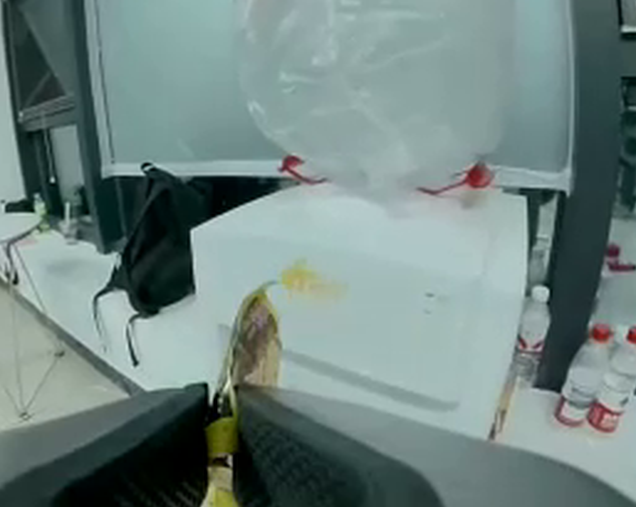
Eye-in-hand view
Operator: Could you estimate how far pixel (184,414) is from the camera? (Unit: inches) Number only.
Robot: 3.8
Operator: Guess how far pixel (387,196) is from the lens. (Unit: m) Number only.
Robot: 0.352
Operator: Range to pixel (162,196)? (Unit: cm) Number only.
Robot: 108.7
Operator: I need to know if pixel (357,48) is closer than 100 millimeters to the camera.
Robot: no
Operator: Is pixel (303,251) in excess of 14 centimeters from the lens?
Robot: yes
